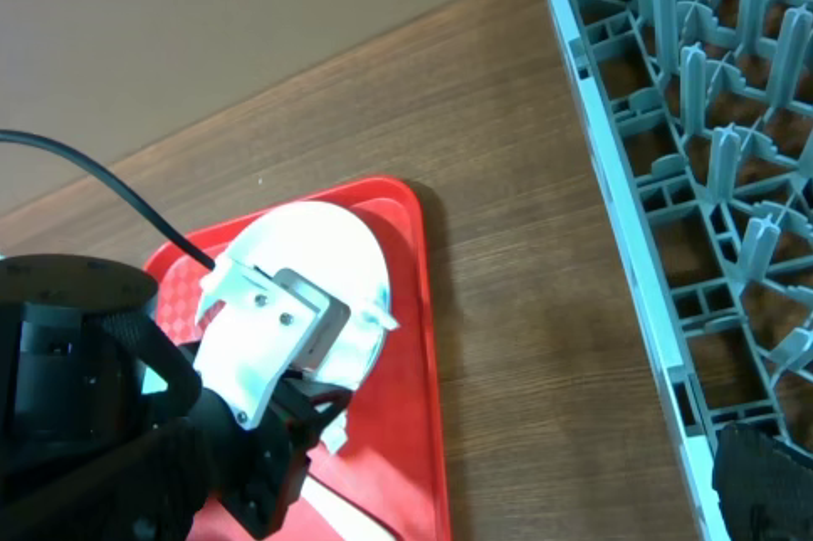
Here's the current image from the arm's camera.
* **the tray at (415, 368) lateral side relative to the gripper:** left
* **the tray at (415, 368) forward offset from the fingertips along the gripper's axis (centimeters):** 24.6
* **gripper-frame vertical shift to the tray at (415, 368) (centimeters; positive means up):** -16.9
